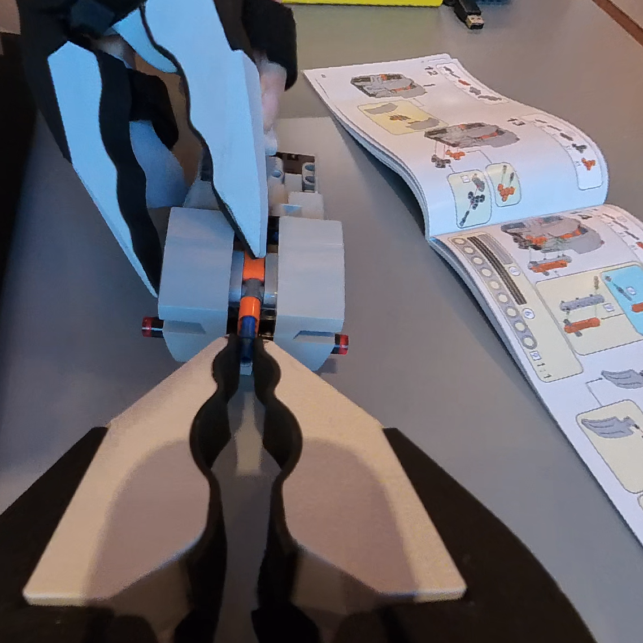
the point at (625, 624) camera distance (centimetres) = 16.4
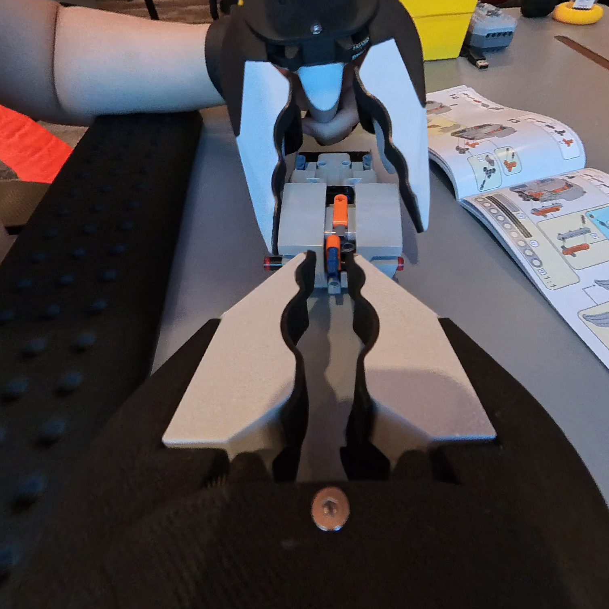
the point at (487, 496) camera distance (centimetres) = 5.5
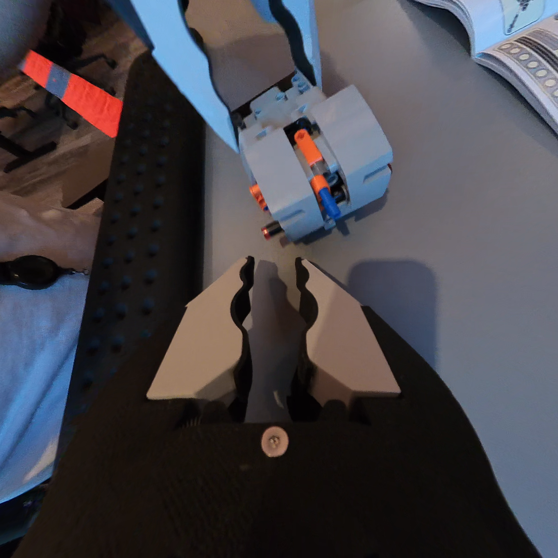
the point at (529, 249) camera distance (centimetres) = 12.1
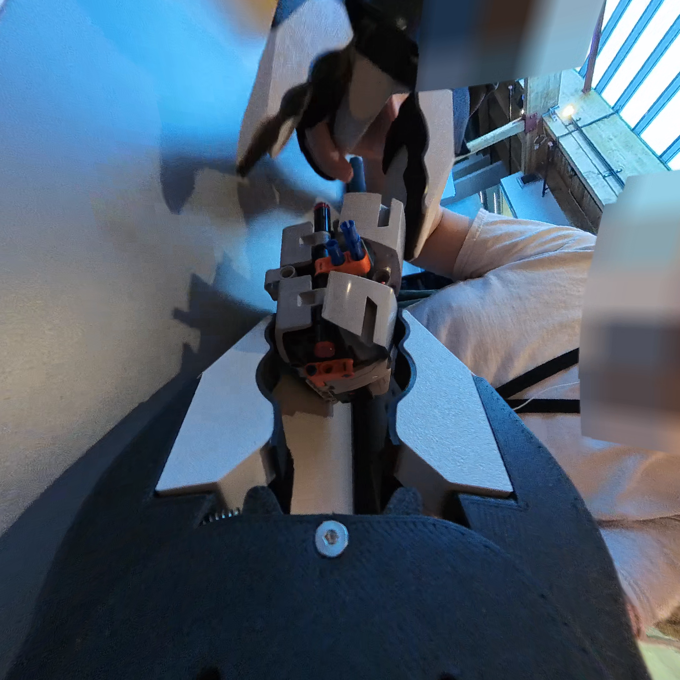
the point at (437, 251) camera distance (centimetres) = 45.7
